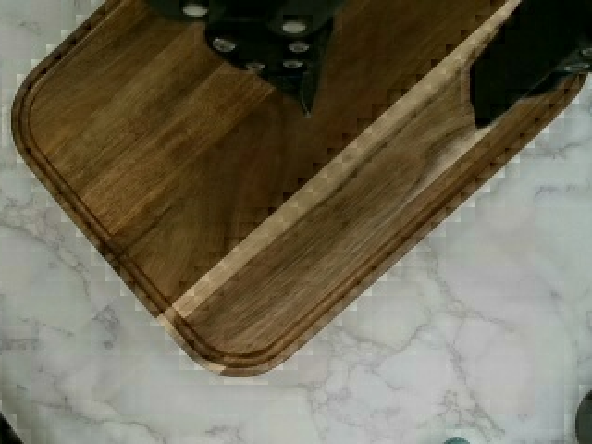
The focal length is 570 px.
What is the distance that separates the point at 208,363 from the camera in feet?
1.39

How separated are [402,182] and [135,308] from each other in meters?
0.23

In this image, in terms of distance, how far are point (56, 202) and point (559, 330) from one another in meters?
0.40

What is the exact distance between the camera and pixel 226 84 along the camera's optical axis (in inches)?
17.57

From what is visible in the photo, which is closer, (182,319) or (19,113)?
(182,319)

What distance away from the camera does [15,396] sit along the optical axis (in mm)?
447

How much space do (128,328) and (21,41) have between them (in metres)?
0.26

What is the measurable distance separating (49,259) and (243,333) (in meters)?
0.17

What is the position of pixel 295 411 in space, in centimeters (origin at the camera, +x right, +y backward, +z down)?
(-0.1, -43.0, 14.2)

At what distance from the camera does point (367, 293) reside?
43.5 centimetres

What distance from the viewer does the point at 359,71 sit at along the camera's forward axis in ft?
1.44

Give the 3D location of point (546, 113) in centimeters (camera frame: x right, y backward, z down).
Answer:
(18.8, -43.3, -8.1)

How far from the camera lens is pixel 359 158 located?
1.423 ft

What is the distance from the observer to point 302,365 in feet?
1.42

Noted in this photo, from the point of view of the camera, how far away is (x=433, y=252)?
43.5 centimetres
